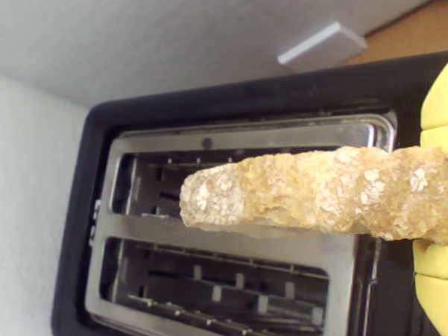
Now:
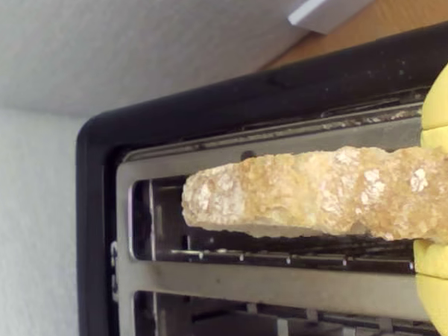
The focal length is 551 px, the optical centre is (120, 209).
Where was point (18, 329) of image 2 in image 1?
[10, 261]
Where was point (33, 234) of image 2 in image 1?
[38, 191]
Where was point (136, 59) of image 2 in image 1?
[148, 68]
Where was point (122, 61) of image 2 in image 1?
[137, 67]
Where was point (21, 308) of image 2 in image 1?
[16, 246]
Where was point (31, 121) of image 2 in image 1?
[54, 102]
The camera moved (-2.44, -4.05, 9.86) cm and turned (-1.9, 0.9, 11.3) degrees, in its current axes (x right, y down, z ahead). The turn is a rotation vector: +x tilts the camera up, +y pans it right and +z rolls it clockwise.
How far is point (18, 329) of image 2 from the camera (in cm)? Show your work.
Match in image 1: (10, 261)
Lens distortion: small
Without the rotation = (10, 261) rotated by (1.9, -0.9, -11.3) degrees = (12, 264)
Shift in y = 264 - 329 = -65 px
Pixels from centre = 264 - 209 = 55 px
Depth = (focal length · move down - pixels from centre · move ahead) / shift = (551 · (-4.05) - 55 · 9.86) / (-65) = (-2231.55 - 542.3) / (-65) = -2773.85 / (-65) = 42.7 cm
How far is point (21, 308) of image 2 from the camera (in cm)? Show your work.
Match in image 1: (16, 246)
Lens distortion: small
Without the rotation = (16, 246) rotated by (1.9, -0.9, -11.3) degrees = (15, 248)
Shift in y = 248 - 308 = -60 px
Pixels from centre = 248 - 209 = 39 px
Depth = (focal length · move down - pixels from centre · move ahead) / shift = (551 · (-4.05) - 39 · 9.86) / (-60) = (-2231.55 - 384.54) / (-60) = -2616.09 / (-60) = 43.6 cm
